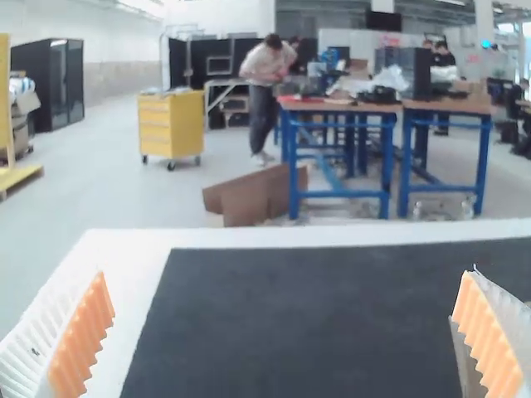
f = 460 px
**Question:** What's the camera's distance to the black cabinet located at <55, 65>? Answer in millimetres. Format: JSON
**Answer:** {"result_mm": 6173}

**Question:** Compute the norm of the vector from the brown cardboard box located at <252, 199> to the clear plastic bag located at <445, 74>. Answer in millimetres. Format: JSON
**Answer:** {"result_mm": 1787}

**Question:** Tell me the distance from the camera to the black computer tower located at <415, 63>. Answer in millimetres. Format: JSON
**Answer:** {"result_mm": 2884}

